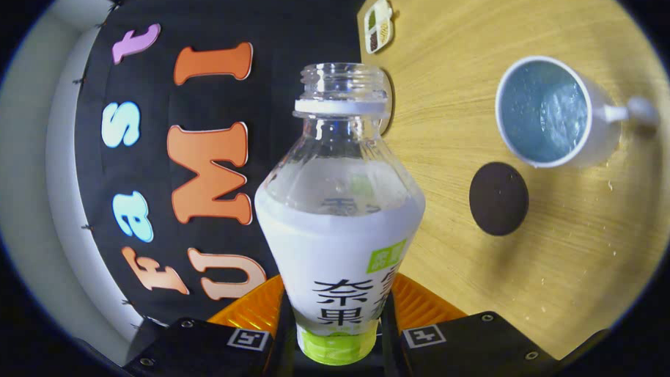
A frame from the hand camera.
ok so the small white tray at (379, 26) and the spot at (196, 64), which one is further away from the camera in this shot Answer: The spot at (196, 64)
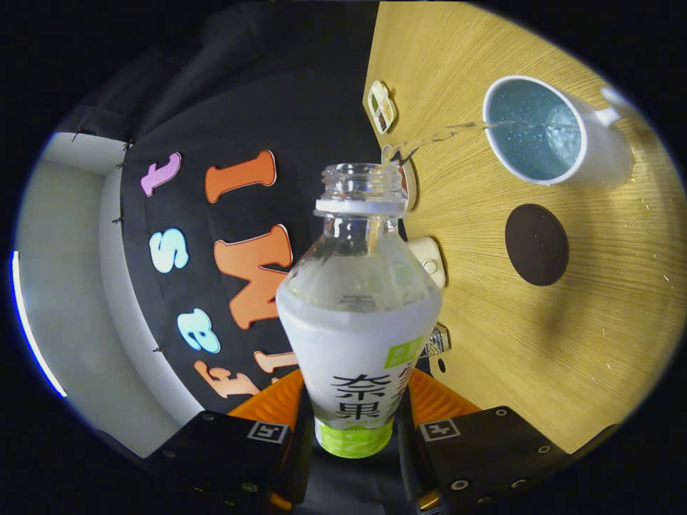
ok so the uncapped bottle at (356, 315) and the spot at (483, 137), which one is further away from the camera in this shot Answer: The spot at (483, 137)
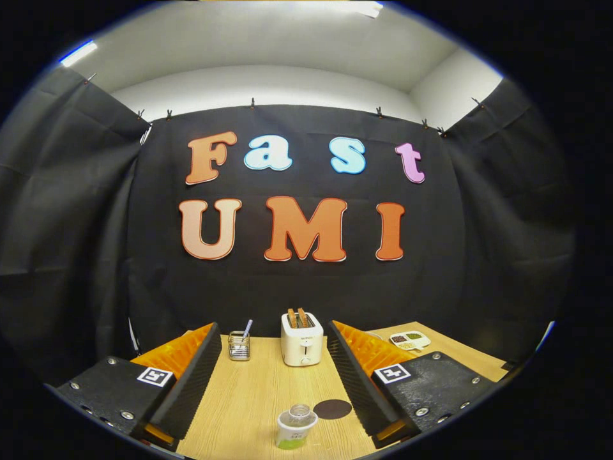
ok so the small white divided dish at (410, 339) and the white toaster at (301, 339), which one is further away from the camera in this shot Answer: The small white divided dish
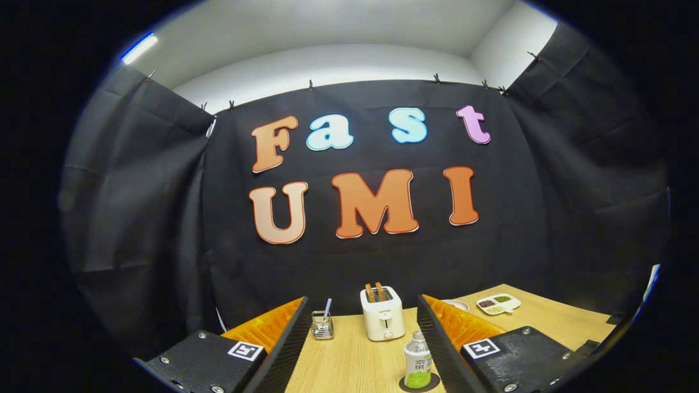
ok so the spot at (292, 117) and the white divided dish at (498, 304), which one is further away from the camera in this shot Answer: The spot at (292, 117)
